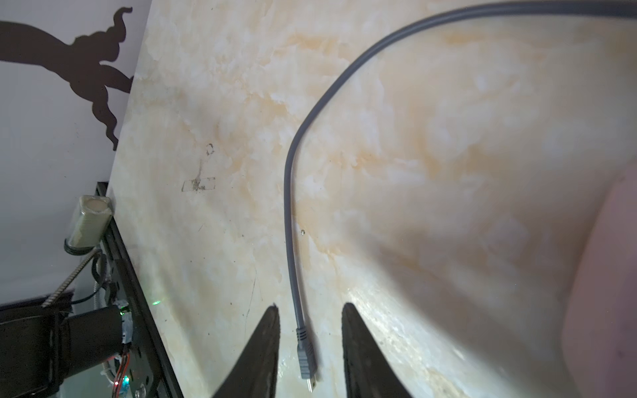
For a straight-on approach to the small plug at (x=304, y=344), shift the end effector 5 mm left and 60 mm down.
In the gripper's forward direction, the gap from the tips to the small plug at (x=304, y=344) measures 26 mm.
